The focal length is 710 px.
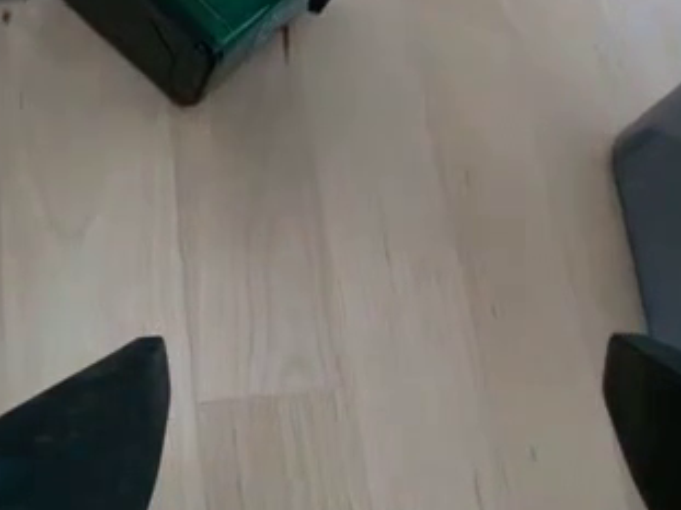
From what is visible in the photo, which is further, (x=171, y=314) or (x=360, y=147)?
(x=360, y=147)

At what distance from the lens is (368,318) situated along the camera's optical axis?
218 mm

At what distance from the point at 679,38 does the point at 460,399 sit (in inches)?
8.90

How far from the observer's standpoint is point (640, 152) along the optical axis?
0.27 metres

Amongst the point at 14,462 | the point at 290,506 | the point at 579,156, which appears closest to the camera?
the point at 14,462

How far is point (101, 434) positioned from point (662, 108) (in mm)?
249

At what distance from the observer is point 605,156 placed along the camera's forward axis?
29.1 centimetres

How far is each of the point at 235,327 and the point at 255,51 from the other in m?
0.09

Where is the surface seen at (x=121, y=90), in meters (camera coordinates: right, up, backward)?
(-0.064, 0.048, -0.207)

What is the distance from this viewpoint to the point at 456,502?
21.0 centimetres

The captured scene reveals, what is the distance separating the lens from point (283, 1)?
8.18 inches

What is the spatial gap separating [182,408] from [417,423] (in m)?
0.07

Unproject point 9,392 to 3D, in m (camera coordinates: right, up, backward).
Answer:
(-0.079, -0.033, -0.168)

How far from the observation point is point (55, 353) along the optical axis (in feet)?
0.57

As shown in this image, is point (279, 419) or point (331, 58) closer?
point (279, 419)

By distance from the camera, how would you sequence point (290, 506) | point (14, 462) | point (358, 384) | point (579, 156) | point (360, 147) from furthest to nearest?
point (579, 156), point (360, 147), point (358, 384), point (290, 506), point (14, 462)

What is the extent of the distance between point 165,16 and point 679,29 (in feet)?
0.86

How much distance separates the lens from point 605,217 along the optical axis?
0.28 m

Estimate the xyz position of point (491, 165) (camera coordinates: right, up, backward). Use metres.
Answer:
(0.054, 0.032, -0.262)

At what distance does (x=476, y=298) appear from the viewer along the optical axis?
23.9 centimetres

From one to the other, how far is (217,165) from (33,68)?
5.8 cm

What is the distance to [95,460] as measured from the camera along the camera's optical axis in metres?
0.08

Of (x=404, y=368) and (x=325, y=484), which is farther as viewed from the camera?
(x=404, y=368)
